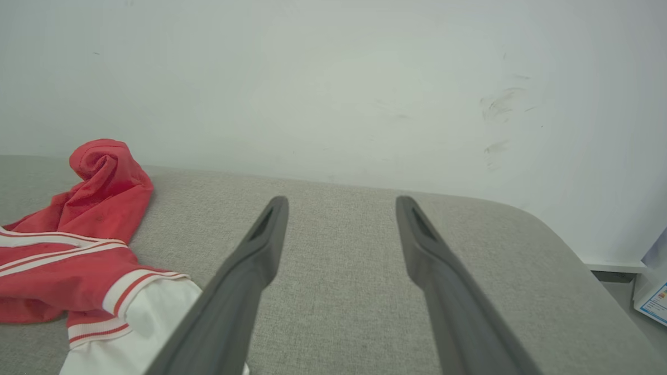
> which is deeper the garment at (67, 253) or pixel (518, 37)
pixel (518, 37)
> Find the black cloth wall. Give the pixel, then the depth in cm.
I can't spot any black cloth wall.
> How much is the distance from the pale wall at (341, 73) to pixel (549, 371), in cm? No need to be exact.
approx. 52 centimetres
